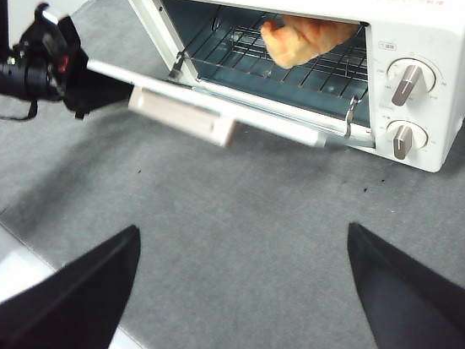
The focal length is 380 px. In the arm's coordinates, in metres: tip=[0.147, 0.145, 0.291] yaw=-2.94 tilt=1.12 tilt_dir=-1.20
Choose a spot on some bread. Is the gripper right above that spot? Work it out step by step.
Bread: at (293, 44)
Where the gripper would land: below the image
Offset right in the image ≈ 0.013 m
Offset up in the image ≈ 0.253 m
Image right, in the arm's axes = (cos(yaw), sin(yaw)) = (cos(-2.94), sin(-2.94)) = (-0.980, -0.200)
Image up, in the arm's axes = (-sin(yaw), cos(yaw)) = (0.200, -0.980)
Move = offset right · image right + offset up · image up = 0.013 · (-0.980, -0.200) + 0.253 · (0.200, -0.980) = (0.038, -0.251) m
New position = tip + move = (0.147, 0.145) + (0.038, -0.251) = (0.185, -0.106) m
Length of the move = √(0.038² + (-0.251)²) = 0.254 m
Lined up (within 0.02 m)? 0.254 ≥ 0.02, so no
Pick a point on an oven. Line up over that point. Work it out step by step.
Oven: at (389, 95)
Where the gripper would land: below the image
Offset right in the image ≈ 0.084 m
Offset up in the image ≈ 0.192 m
Image right, in the arm's axes = (cos(yaw), sin(yaw)) = (cos(-2.94), sin(-2.94)) = (-0.980, -0.200)
Image up, in the arm's axes = (-sin(yaw), cos(yaw)) = (0.200, -0.980)
Move = offset right · image right + offset up · image up = 0.084 · (-0.980, -0.200) + 0.192 · (0.200, -0.980) = (-0.044, -0.205) m
New position = tip + move = (0.147, 0.145) + (-0.044, -0.205) = (0.103, -0.060) m
Length of the move = √((-0.044)² + (-0.205)²) = 0.210 m
Already lined up (within 0.02 m)? 0.210 ≥ 0.02, so no
